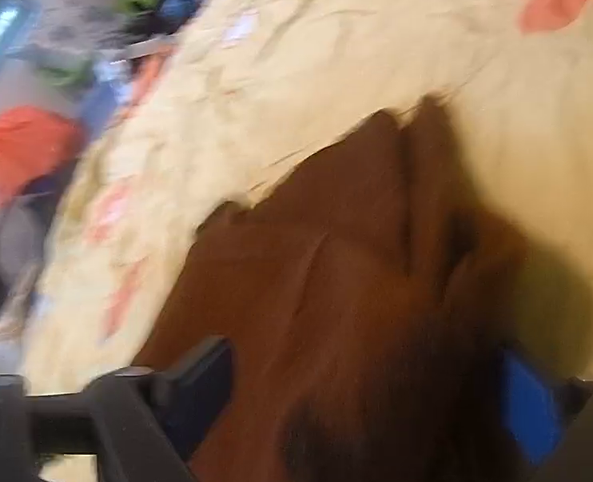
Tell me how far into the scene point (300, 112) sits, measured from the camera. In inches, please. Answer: approx. 15.1 in
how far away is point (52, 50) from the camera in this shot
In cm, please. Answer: approx. 234.9 cm
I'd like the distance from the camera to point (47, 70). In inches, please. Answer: approx. 94.8 in
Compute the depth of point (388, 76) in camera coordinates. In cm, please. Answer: approx. 31.5 cm
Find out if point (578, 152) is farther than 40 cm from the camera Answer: nope
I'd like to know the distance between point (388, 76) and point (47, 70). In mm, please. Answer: approx. 2483 mm
